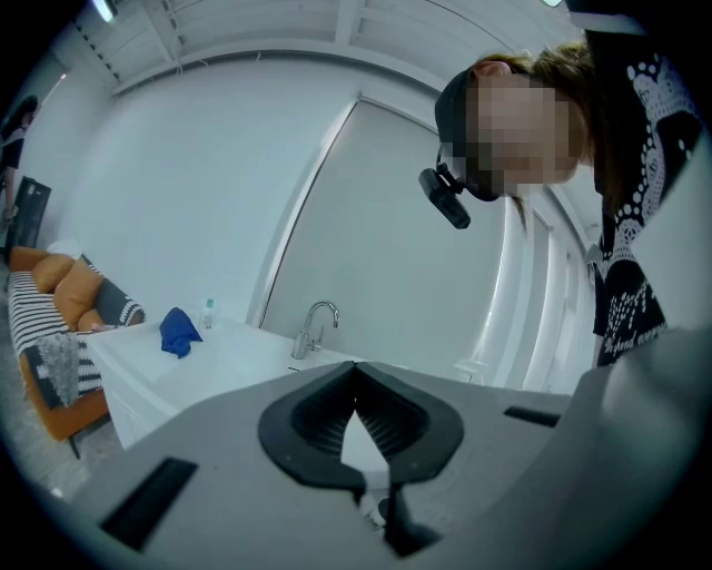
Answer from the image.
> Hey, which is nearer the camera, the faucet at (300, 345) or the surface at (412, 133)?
the faucet at (300, 345)
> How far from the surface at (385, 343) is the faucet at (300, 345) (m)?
approx. 0.515m
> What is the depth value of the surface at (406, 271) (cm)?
approx. 96.5cm
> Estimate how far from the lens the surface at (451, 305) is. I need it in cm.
approx. 103.1cm
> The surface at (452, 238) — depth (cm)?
approx. 103.9cm
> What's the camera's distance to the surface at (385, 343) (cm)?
approx. 93.2cm
